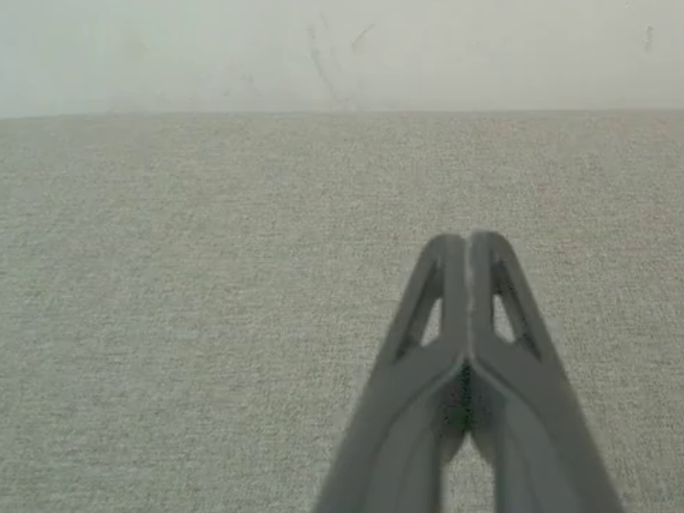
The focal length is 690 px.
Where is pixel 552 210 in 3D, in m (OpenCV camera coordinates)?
(0.099, -0.021, 0.321)

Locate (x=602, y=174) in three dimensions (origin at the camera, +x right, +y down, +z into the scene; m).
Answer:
(0.133, -0.041, 0.341)

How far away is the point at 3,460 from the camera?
257 millimetres

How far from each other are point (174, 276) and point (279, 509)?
0.124 m

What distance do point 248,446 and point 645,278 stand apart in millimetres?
163

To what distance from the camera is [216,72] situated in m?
0.598

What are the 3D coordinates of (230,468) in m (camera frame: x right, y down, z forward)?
(-0.033, 0.065, 0.238)

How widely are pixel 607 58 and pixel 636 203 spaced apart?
0.267 metres

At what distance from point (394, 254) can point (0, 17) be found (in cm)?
44.9

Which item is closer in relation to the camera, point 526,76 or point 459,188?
point 459,188

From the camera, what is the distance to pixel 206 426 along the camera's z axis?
252 mm

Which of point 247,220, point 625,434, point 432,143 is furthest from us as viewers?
point 432,143

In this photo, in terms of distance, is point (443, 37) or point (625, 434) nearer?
point (625, 434)

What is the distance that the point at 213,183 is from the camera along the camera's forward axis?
1.240 ft

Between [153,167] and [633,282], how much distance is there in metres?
0.261

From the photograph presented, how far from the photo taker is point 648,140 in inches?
14.46

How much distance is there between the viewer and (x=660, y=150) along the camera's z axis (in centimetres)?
35.8

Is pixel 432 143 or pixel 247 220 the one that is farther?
pixel 432 143

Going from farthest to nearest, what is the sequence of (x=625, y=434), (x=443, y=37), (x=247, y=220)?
(x=443, y=37)
(x=247, y=220)
(x=625, y=434)

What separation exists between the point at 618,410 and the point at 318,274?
0.441 ft

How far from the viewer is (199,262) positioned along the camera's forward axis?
322 mm

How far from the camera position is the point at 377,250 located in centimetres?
31.3

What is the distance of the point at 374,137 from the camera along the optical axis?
40.4 centimetres
